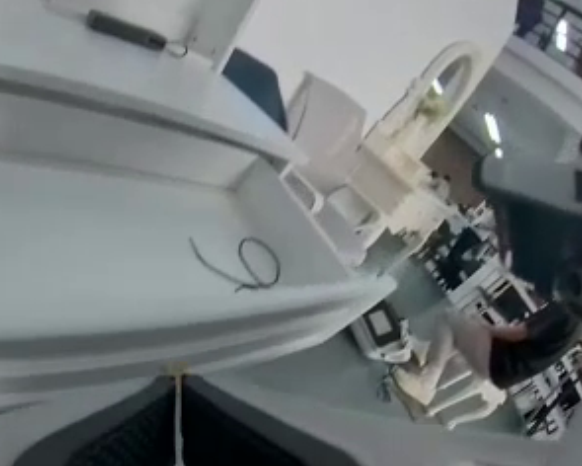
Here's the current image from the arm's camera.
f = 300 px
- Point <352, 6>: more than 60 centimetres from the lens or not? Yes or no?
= yes
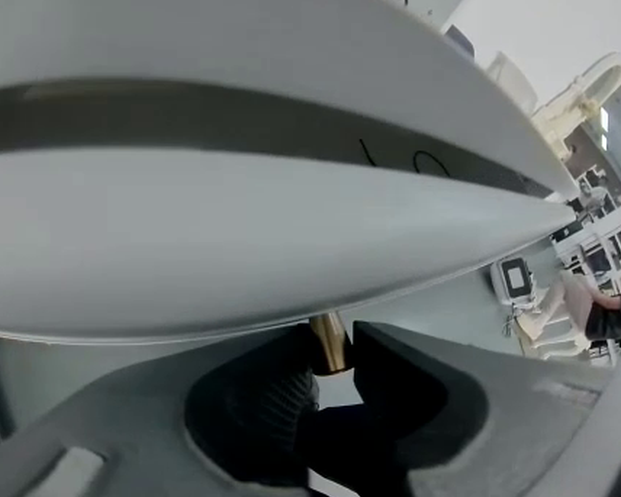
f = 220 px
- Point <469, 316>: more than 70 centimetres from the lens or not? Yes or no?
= yes
